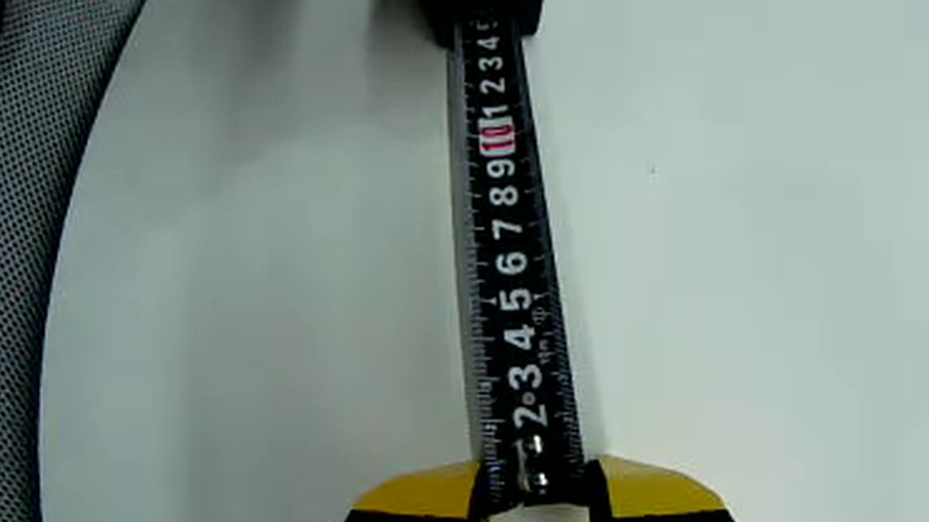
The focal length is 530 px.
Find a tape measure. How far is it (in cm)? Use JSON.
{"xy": [518, 363], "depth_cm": 12.5}
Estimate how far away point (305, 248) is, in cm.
15.5
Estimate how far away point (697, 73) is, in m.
0.18
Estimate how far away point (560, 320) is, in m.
0.13
